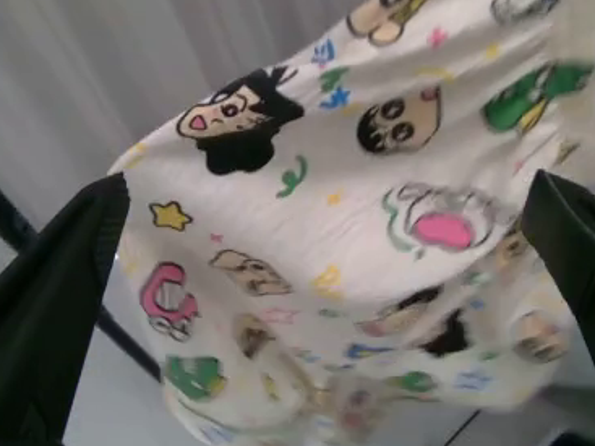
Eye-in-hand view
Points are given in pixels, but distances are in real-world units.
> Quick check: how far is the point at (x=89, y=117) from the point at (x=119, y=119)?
It's about 0.07 m.
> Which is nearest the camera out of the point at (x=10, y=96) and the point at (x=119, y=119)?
The point at (x=10, y=96) is nearer the lens.
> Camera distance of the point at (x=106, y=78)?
It's 1.17 m away.
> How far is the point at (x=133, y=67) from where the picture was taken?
That's 1.20 m.
